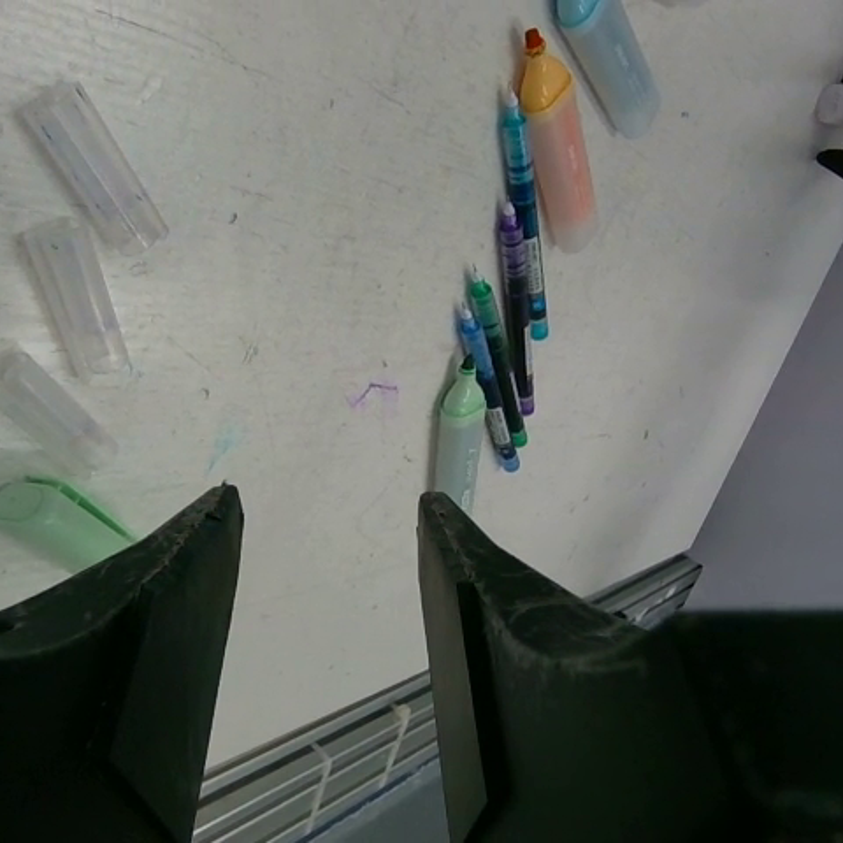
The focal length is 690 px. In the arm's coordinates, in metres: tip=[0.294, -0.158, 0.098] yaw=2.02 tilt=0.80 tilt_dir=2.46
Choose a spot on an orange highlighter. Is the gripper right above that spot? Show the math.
Orange highlighter: pixel (547, 95)
Spot straight below the gripper: (137, 370)
Offset right in the picture ≈ 0.165 m
Offset up in the picture ≈ 0.061 m
Picture right, in the arm's axes = (cos(yaw), sin(yaw)) = (cos(2.02), sin(2.02)) = (-0.434, 0.901)
Picture up, in the arm's axes = (-sin(yaw), cos(yaw)) = (-0.901, -0.434)
Move = offset right × picture right + offset up × picture up = 0.165 × (-0.434, 0.901) + 0.061 × (-0.901, -0.434) = (-0.127, 0.122) m
Goal = tip + move = (0.294, -0.158) + (-0.127, 0.122) = (0.167, -0.036) m
Distance to move = √((-0.127)² + 0.122²) = 0.176 m
Lined up (within 0.02 m)? 0.176 ≥ 0.02, so no
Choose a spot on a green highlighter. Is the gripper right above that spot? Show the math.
Green highlighter: pixel (46, 513)
Spot straight below the gripper: (137, 370)
Offset right in the picture ≈ -0.040 m
Offset up in the picture ≈ -0.020 m
Picture right, in the arm's axes = (cos(yaw), sin(yaw)) = (cos(2.02), sin(2.02)) = (-0.434, 0.901)
Picture up, in the arm's axes = (-sin(yaw), cos(yaw)) = (-0.901, -0.434)
Move = offset right × picture right + offset up × picture up = -0.040 × (-0.434, 0.901) + (-0.020) × (-0.901, -0.434) = (0.035, -0.027) m
Goal = tip + move = (0.294, -0.158) + (0.035, -0.027) = (0.329, -0.185) m
Distance to move = √(0.035² + (-0.027)²) = 0.044 m
Lined up (within 0.02 m)? 0.044 ≥ 0.02, so no
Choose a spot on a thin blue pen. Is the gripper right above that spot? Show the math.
Thin blue pen: pixel (518, 165)
Spot straight below the gripper: (137, 370)
Offset right in the picture ≈ 0.162 m
Offset up in the picture ≈ 0.036 m
Picture right, in the arm's axes = (cos(yaw), sin(yaw)) = (cos(2.02), sin(2.02)) = (-0.434, 0.901)
Picture up, in the arm's axes = (-sin(yaw), cos(yaw)) = (-0.901, -0.434)
Move = offset right × picture right + offset up × picture up = 0.162 × (-0.434, 0.901) + 0.036 × (-0.901, -0.434) = (-0.103, 0.130) m
Goal = tip + move = (0.294, -0.158) + (-0.103, 0.130) = (0.191, -0.028) m
Distance to move = √((-0.103)² + 0.130²) = 0.166 m
Lined up (within 0.02 m)? 0.166 ≥ 0.02, so no
